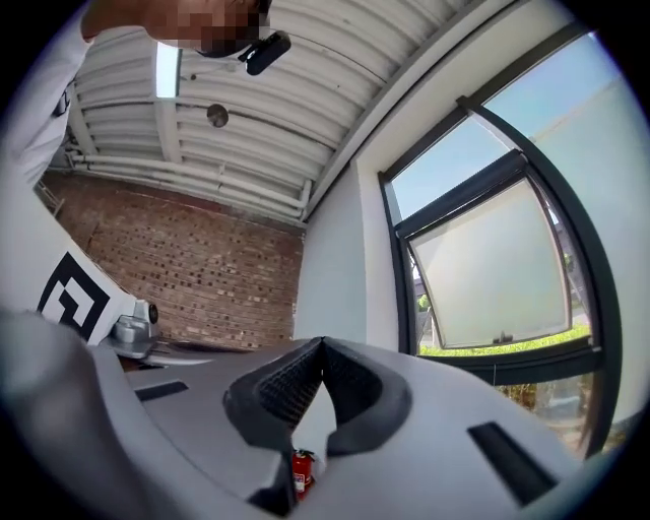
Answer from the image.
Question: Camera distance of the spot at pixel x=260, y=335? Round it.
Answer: I'd estimate 1.46 m.

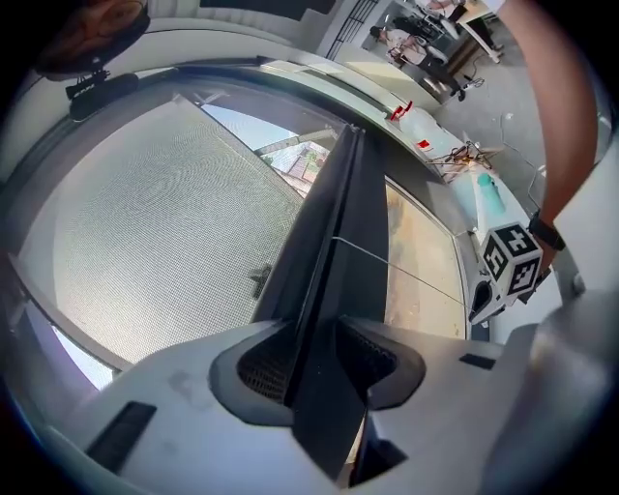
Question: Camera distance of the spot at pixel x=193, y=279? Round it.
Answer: I'd estimate 0.33 m.

